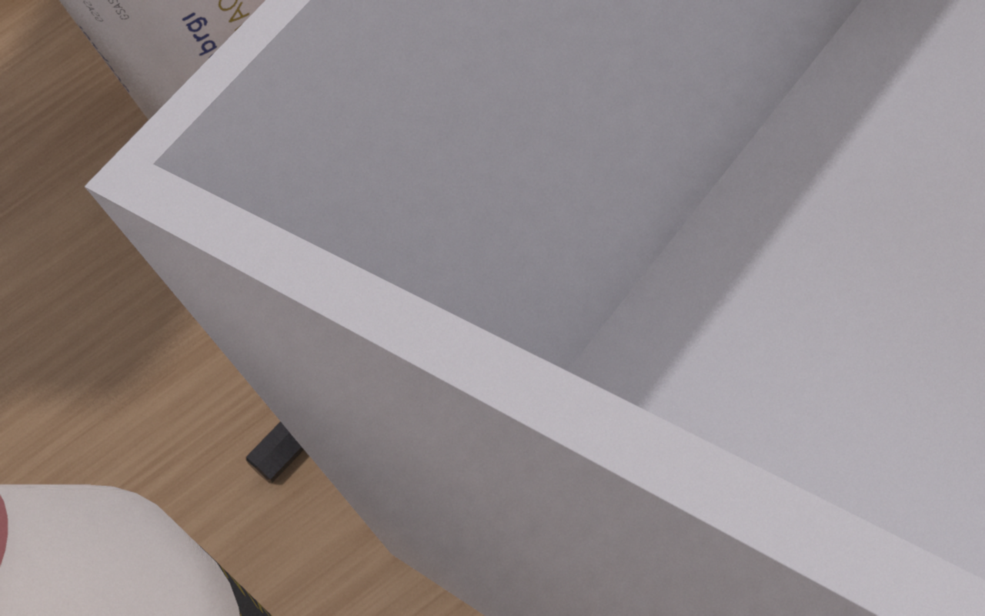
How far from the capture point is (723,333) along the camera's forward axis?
317mm

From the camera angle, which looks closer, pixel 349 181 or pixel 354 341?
pixel 354 341

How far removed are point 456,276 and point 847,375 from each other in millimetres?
81

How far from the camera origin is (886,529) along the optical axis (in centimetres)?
27.8

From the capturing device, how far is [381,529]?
0.300 meters

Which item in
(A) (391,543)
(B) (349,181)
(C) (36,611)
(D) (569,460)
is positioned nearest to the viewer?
(D) (569,460)

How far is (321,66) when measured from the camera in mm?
243

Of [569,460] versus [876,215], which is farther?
[876,215]

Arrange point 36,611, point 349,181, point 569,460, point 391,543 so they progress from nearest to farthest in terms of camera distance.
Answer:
point 569,460, point 36,611, point 349,181, point 391,543

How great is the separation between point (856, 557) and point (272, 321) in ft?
0.321

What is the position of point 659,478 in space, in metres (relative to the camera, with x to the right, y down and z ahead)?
(0.018, 0.018, 0.163)

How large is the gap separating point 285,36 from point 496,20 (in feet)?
0.159

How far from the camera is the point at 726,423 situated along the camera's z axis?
11.96 inches

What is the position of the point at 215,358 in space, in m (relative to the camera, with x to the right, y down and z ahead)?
(-0.068, 0.012, 0.369)

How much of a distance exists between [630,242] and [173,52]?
120 mm

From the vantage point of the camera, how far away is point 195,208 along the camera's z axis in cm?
21.6

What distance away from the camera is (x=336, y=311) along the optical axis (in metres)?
0.194

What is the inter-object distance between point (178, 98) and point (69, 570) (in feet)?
0.248

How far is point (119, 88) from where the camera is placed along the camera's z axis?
17.71 inches

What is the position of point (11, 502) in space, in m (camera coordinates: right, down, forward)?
(-0.064, 0.026, 0.202)

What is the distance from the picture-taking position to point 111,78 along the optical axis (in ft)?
1.492

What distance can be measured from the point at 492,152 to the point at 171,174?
0.076m

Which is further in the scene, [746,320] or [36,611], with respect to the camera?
[746,320]
